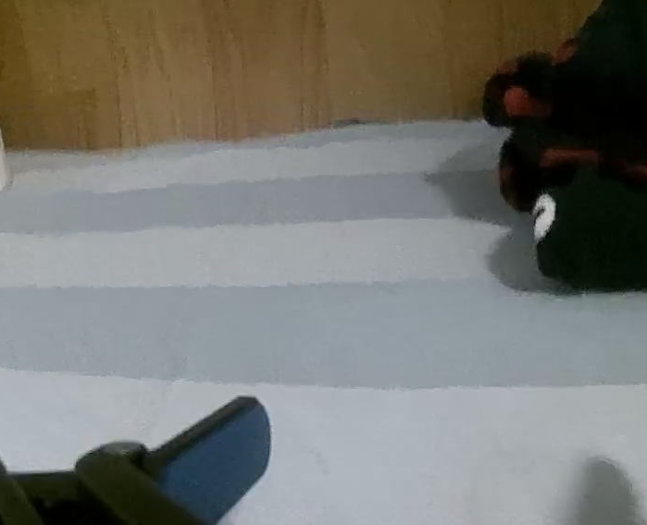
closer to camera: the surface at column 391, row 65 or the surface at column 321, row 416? the surface at column 321, row 416
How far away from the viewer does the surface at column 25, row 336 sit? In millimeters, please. 285 mm
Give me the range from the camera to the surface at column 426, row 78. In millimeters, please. 459 mm
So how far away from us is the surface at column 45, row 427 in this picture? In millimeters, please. 227 mm
